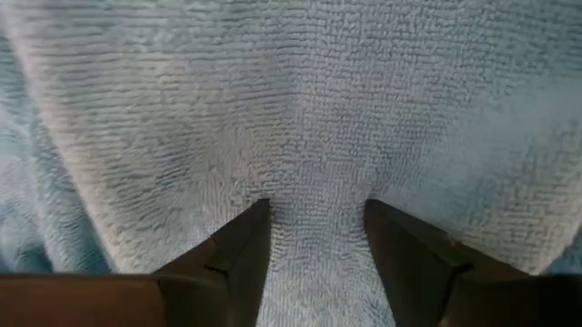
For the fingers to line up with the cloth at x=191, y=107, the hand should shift 1.7 in to the left.
